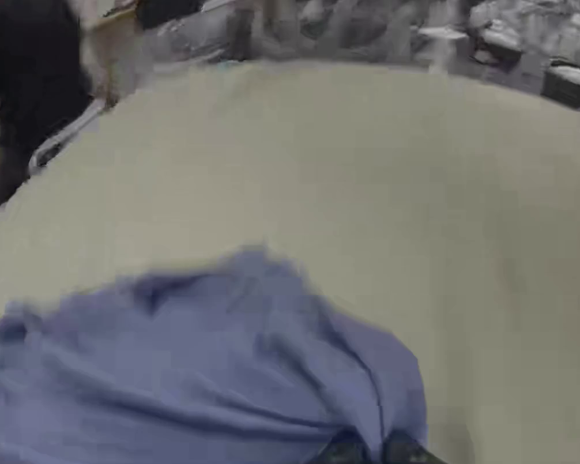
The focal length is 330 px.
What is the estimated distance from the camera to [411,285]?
0.831 feet

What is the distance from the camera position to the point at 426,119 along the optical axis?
0.501m

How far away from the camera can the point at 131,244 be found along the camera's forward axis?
344 millimetres

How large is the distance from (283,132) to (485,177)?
291 mm

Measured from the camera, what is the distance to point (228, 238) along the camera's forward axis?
0.325 metres

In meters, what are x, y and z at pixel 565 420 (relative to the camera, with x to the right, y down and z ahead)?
(0.188, 0.127, 0.143)

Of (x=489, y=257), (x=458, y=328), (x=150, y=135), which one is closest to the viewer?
(x=458, y=328)

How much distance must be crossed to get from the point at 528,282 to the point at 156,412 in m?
0.313

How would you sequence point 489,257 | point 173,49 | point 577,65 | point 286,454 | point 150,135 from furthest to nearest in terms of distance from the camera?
point 577,65 > point 173,49 > point 150,135 > point 489,257 > point 286,454

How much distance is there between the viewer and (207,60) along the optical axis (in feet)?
3.938

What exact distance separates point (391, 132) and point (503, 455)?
0.434 metres

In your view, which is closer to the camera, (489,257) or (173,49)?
(489,257)

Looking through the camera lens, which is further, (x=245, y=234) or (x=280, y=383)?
(x=245, y=234)

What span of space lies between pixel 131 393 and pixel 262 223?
20.1 cm

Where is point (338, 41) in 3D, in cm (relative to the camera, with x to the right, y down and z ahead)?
(10.6, -55.2, 85.6)

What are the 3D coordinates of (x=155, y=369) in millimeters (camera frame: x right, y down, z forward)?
(-91, 82, 192)

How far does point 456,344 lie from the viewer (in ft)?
0.680

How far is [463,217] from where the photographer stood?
0.309m

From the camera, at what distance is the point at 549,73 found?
1.881 meters

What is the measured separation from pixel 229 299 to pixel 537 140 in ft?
1.806

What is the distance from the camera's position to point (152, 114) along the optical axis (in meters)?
0.660

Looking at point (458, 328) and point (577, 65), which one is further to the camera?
point (577, 65)

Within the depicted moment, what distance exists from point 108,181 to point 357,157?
14.51 inches
